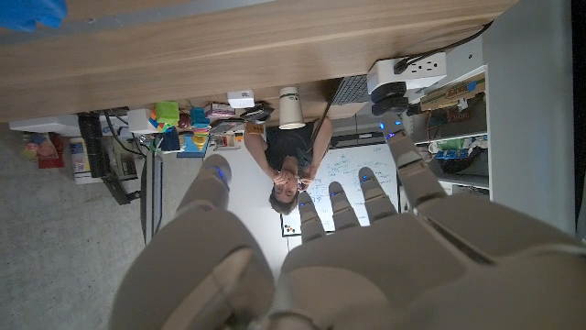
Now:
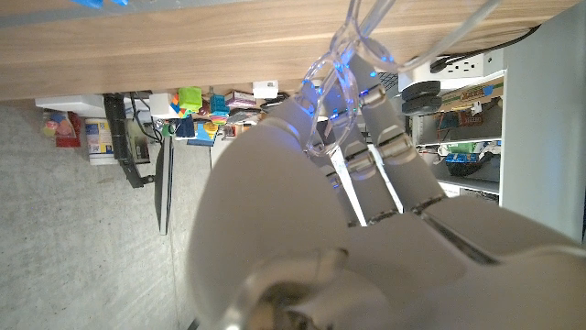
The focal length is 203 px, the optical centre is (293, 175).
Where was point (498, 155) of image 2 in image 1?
[486, 150]
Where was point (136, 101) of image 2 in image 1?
[112, 118]
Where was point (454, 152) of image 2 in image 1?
[444, 149]
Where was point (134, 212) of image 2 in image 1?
[124, 229]
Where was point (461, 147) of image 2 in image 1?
[450, 143]
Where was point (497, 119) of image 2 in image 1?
[483, 114]
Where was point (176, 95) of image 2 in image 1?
[153, 110]
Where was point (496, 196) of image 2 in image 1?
[487, 191]
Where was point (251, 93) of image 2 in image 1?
[228, 104]
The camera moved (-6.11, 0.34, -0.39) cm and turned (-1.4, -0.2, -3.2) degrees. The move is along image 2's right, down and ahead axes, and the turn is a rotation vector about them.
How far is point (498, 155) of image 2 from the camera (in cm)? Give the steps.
Match in image 1: (486, 150)
Lens distortion: small
Without the rotation = (486, 150) rotated by (1.4, 0.2, 3.2) degrees = (489, 156)
Shift in x = 489 - 498 = -9 px, too small to triangulate
Depth by eye ≈ 148.2 cm
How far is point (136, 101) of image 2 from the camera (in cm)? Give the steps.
Match in image 1: (112, 118)
Lens distortion: small, but non-square pixels can throw off triangulation
Depth by eye ≈ 66.6 cm
